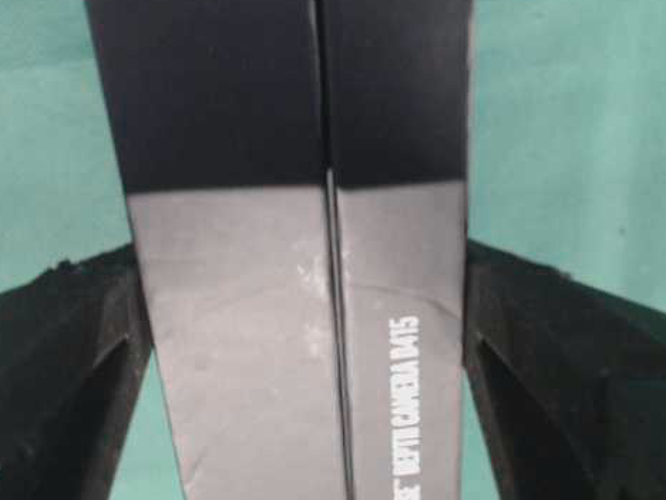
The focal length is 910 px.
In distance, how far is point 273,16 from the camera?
12.1 centimetres

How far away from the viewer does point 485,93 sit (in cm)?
23.8

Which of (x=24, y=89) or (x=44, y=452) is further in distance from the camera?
(x=24, y=89)

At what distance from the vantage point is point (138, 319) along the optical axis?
15.8 centimetres

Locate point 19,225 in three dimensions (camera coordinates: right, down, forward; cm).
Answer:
(-8.2, -0.6, 23.9)

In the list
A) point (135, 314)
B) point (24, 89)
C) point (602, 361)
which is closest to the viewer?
point (602, 361)

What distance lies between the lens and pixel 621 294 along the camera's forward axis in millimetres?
280

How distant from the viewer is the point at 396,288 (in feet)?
0.48

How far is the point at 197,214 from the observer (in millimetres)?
138

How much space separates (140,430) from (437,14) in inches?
7.74

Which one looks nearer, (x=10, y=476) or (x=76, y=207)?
(x=10, y=476)

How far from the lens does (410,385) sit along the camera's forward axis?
6.26 inches

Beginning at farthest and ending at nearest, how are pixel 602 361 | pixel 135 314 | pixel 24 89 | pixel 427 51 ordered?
pixel 24 89 > pixel 135 314 > pixel 427 51 > pixel 602 361

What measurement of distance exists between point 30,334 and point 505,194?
168 mm

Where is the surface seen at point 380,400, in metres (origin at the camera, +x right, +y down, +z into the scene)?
(0.008, 0.026, 0.161)

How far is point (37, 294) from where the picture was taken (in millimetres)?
127

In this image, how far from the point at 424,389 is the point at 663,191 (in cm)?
13.5

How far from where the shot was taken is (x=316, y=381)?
0.516 feet

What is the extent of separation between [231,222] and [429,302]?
3.5cm

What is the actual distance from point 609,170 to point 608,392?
0.17 metres

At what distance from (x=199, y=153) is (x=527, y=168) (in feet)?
0.46

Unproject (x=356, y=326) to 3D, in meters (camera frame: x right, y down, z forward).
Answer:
(0.004, 0.012, 0.151)

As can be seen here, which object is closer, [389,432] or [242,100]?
[242,100]
